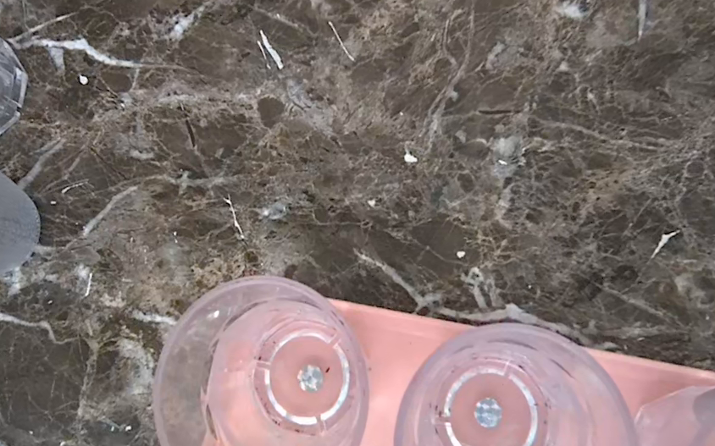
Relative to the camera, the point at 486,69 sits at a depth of 32 cm.
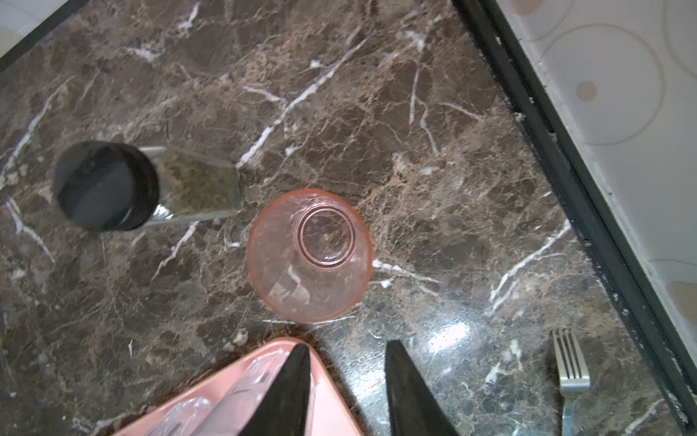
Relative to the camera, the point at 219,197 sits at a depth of 18 cm.
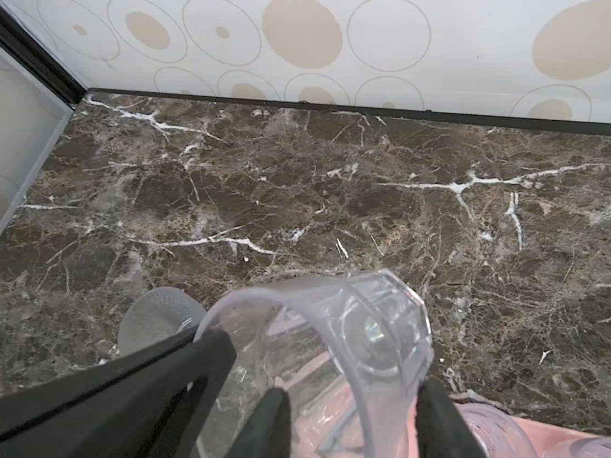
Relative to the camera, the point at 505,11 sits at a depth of 36 cm.
